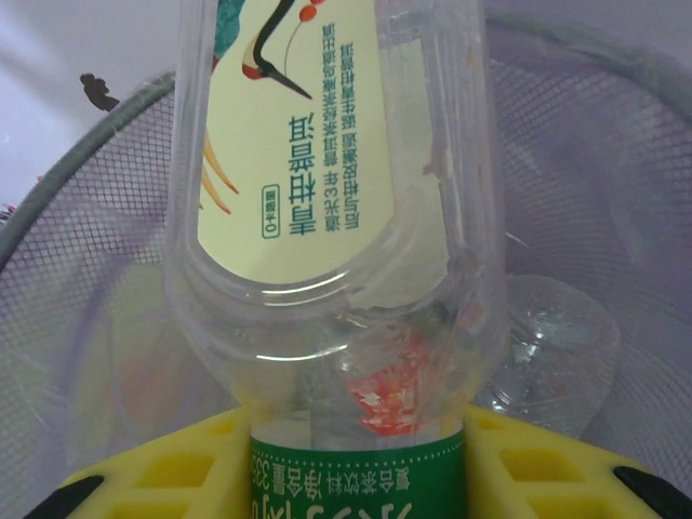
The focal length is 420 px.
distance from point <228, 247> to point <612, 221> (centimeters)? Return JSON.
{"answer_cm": 13.3}
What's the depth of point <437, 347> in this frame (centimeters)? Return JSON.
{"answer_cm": 6.9}
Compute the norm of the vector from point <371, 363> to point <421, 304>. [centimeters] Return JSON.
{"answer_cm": 1.2}
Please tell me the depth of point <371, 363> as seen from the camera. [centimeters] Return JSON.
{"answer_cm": 6.7}
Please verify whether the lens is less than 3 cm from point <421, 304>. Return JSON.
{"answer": false}
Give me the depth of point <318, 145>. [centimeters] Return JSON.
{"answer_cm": 7.5}
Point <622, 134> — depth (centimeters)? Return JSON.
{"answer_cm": 13.1}
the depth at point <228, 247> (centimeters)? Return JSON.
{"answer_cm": 7.5}
